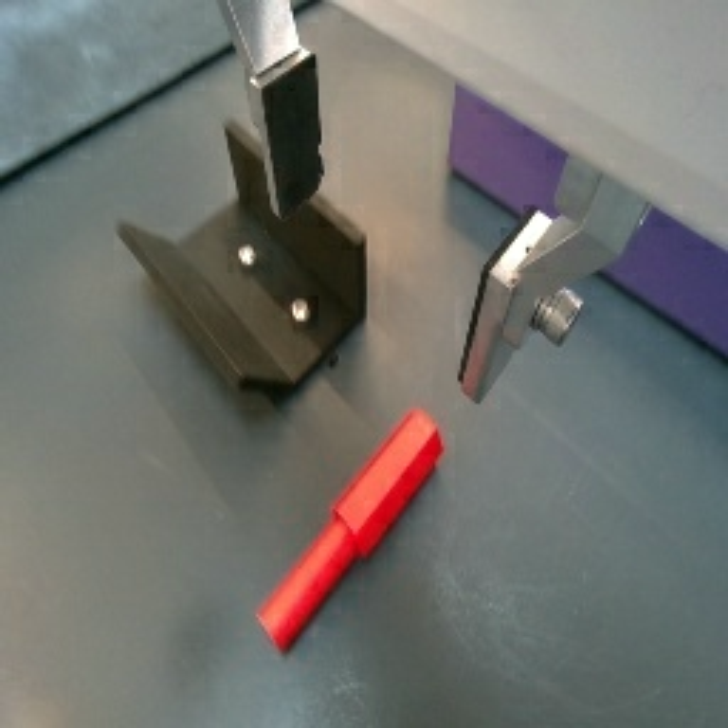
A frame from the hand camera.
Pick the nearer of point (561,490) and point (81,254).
point (561,490)

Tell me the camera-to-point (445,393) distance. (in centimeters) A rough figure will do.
about 24 cm

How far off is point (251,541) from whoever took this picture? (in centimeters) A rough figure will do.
about 21 cm

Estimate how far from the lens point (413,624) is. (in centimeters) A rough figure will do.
about 19 cm

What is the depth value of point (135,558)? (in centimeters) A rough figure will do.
about 20 cm

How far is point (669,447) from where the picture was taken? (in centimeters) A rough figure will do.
about 22 cm

